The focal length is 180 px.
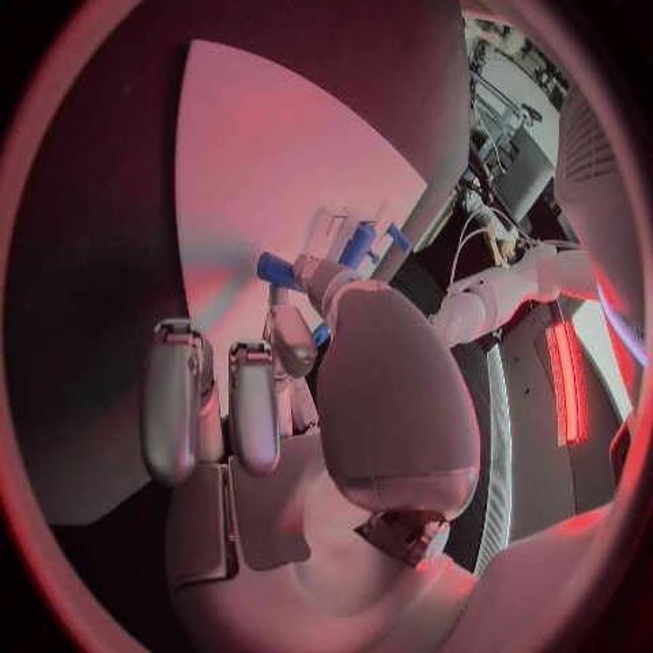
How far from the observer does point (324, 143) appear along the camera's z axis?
100 millimetres

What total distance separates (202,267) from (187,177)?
47 mm

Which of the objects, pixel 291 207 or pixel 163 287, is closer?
pixel 163 287

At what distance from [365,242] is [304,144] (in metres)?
0.107

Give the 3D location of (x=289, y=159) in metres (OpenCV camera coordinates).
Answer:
(-0.021, -0.081, 0.093)

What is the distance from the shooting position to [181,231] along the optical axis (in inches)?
2.88

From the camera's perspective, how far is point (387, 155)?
151mm

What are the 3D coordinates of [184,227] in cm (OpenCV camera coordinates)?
(-7.2, -4.0, 7.3)

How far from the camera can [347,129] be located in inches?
4.03

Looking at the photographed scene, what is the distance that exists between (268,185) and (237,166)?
0.080ft

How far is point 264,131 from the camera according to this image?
71mm

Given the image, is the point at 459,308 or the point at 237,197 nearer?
the point at 237,197

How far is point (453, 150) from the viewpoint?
0.261 m

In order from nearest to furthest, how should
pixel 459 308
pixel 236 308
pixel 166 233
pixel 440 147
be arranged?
pixel 166 233 → pixel 236 308 → pixel 440 147 → pixel 459 308

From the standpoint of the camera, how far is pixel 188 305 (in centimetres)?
10.5

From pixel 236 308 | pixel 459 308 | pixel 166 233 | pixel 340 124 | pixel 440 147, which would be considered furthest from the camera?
pixel 459 308

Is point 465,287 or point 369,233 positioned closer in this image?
point 369,233

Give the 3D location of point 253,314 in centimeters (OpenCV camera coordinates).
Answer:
(-6.9, -0.8, 17.5)

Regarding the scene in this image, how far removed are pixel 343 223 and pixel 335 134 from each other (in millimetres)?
69

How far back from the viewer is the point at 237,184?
0.081m

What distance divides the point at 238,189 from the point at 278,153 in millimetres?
28

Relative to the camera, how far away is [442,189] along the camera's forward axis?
1.292 feet

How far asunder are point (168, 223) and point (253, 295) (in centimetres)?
9.3
